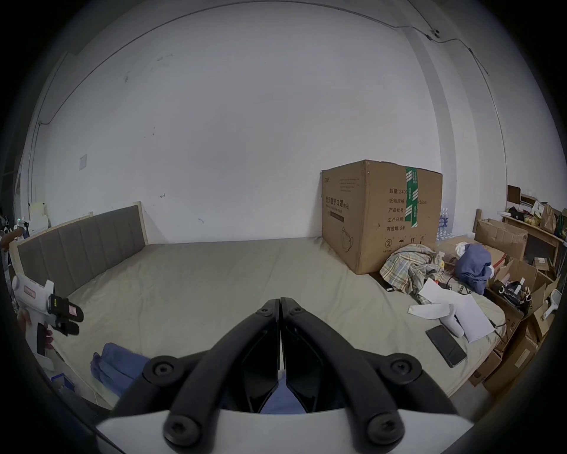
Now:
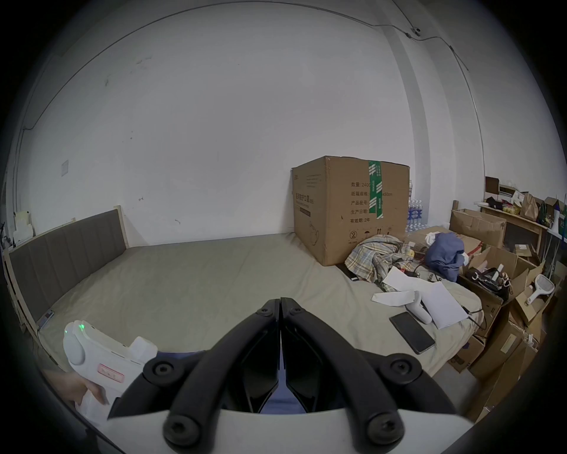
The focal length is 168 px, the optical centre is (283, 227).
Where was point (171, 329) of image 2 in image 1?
[196, 339]
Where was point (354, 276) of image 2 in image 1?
[389, 286]
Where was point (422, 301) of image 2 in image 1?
[455, 315]
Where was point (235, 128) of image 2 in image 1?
[264, 126]
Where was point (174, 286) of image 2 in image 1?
[198, 290]
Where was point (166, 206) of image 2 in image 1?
[189, 204]
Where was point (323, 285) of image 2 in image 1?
[359, 296]
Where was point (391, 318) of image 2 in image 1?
[427, 332]
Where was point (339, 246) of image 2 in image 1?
[374, 254]
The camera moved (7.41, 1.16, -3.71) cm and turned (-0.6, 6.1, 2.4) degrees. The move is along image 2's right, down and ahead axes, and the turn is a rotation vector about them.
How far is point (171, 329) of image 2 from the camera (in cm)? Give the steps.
Match in image 1: (196, 339)
Lens distortion: too large to triangulate
Depth ≈ 37.0 cm
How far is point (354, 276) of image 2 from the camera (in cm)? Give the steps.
Match in image 1: (389, 286)
Lens distortion: too large to triangulate
Depth ≈ 64.1 cm
